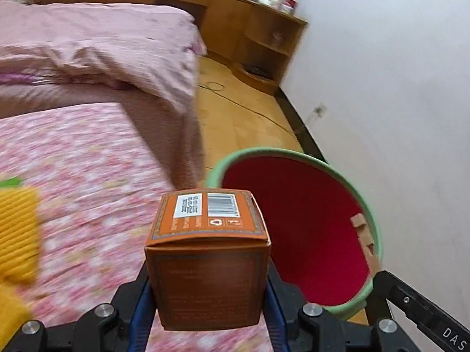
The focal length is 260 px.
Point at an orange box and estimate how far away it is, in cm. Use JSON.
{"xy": [208, 257], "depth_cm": 8.7}
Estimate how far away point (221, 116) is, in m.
1.718
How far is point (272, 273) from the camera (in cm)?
10.0
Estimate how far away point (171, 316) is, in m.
0.100
